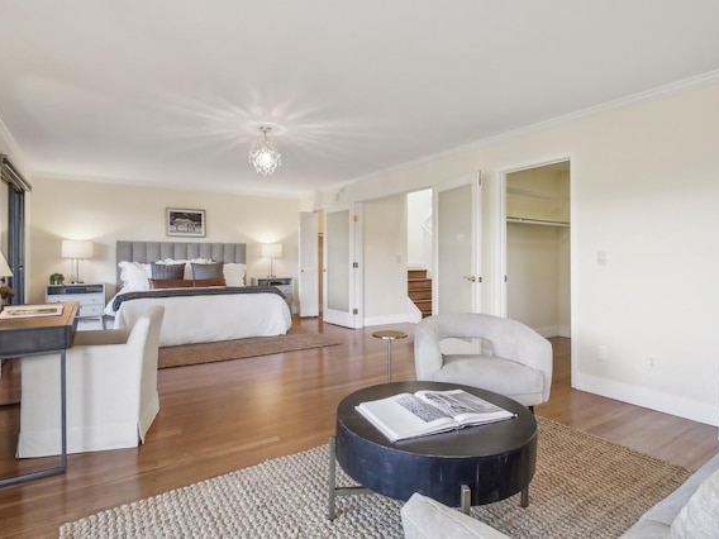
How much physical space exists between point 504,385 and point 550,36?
2000 millimetres

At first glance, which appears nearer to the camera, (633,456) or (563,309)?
(633,456)

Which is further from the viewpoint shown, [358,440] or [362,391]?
[362,391]

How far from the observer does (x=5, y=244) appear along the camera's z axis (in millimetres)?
4527

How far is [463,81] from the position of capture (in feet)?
9.77

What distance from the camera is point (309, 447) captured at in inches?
97.9

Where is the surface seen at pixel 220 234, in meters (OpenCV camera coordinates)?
(-2.41, -0.61, 7.43)

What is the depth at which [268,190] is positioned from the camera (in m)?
7.60

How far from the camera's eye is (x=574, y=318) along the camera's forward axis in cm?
369

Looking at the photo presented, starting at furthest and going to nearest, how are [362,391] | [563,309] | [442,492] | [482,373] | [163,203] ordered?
[163,203] > [563,309] > [482,373] > [362,391] > [442,492]

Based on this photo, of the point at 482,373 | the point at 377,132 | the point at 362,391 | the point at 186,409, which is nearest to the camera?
the point at 362,391

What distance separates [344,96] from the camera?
3.22m

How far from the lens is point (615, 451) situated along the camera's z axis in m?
2.43

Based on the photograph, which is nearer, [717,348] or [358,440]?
[358,440]

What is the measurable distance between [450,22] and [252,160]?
2.38 m

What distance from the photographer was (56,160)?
5.35m

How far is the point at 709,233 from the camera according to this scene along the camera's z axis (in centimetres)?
288

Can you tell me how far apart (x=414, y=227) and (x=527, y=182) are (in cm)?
346

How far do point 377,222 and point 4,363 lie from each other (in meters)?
5.02

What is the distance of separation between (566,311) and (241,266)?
503 centimetres

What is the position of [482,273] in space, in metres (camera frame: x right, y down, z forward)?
(1.26, 0.05, 4.37)

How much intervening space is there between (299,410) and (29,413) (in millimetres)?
1573

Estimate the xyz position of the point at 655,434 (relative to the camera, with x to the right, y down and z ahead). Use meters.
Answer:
(1.86, 1.04, 2.70)
